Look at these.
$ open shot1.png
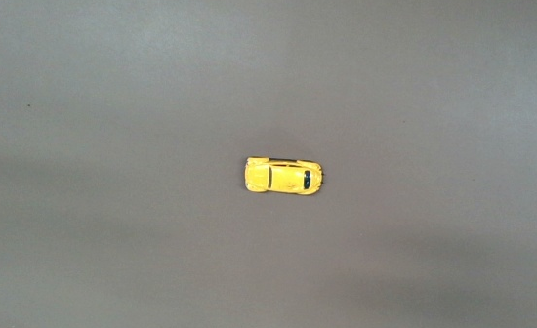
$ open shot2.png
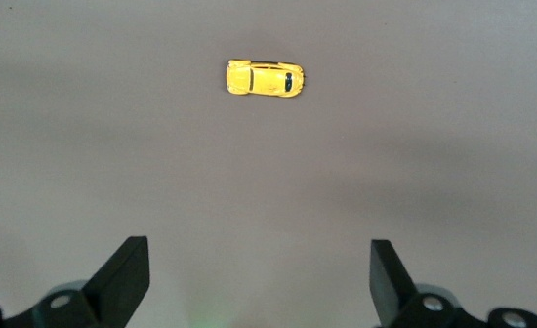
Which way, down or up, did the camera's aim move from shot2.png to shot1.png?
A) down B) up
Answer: B) up
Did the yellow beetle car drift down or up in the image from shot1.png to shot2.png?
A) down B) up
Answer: B) up
